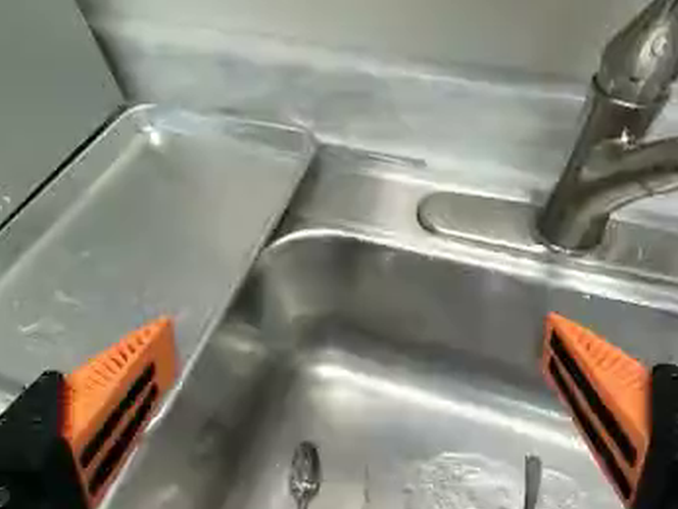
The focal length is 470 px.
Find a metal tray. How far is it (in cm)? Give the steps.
Pixel: (153, 222)
Edges: (0, 389), (266, 123)
Size in pixels = √((266 - 0)² + (389 - 123)²) = 376 px
True size ≈ 32.9 cm
Depth = focal length · true size / size in pixels = 470 · 32.9 / 376 = 41.1 cm
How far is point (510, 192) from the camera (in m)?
0.46
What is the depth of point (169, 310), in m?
0.39
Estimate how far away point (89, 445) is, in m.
0.12
